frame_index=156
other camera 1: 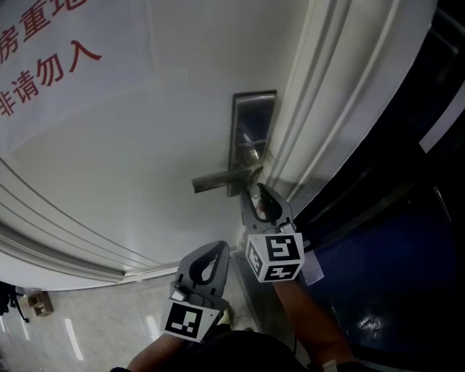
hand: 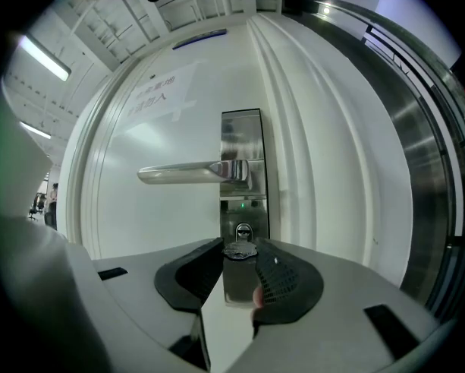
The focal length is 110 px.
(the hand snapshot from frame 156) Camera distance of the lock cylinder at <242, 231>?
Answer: 14.0 centimetres
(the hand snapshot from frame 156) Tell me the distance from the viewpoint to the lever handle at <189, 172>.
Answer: 11.5 centimetres
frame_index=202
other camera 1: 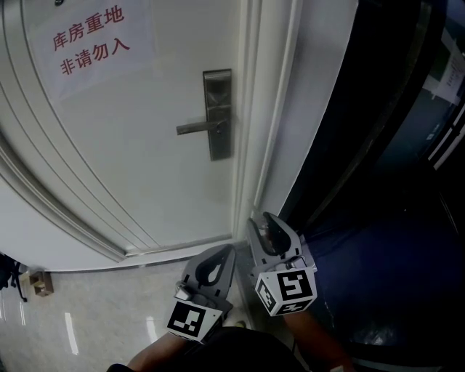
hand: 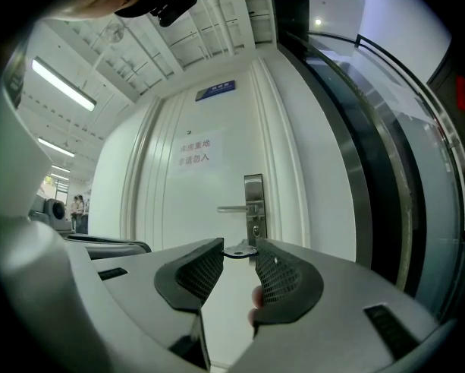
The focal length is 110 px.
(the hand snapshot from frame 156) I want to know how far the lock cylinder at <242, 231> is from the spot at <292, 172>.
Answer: 9.5 centimetres
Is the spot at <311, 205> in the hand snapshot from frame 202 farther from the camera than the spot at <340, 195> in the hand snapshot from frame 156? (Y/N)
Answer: Y
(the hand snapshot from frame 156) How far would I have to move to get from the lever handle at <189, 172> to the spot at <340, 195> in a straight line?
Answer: 16.2 centimetres
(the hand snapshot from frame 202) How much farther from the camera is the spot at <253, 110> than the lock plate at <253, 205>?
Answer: 11.4 centimetres
